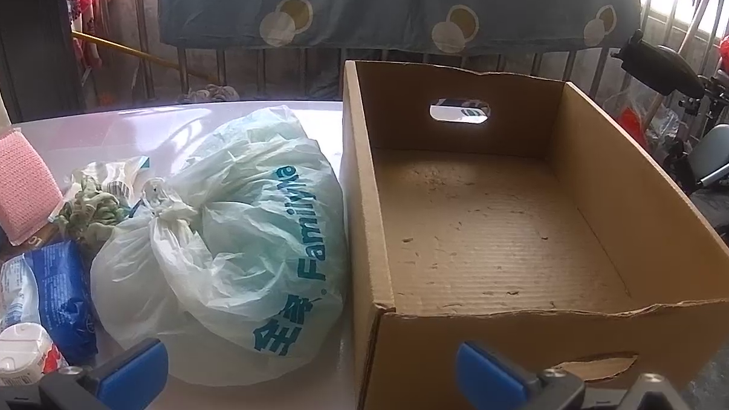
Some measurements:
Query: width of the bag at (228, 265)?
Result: approximately 19.6 cm
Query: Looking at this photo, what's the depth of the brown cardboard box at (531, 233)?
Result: approximately 41.8 cm
